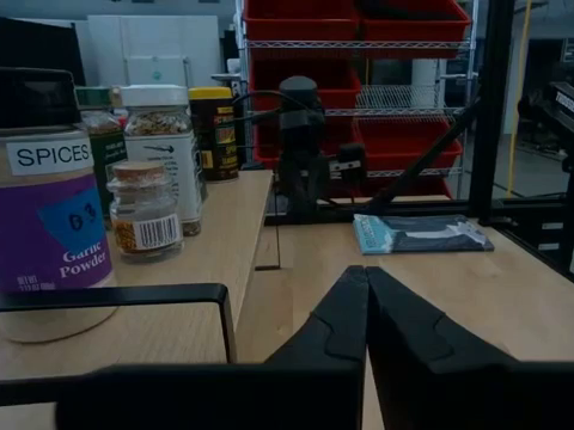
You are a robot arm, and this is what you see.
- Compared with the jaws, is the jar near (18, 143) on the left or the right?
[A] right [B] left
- B
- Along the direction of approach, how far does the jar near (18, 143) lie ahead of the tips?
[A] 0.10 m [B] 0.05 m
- B
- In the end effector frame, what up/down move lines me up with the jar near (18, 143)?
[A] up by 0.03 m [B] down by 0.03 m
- A
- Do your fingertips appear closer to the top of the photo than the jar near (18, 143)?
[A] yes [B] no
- B
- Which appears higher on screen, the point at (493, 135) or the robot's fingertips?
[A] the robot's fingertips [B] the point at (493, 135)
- B
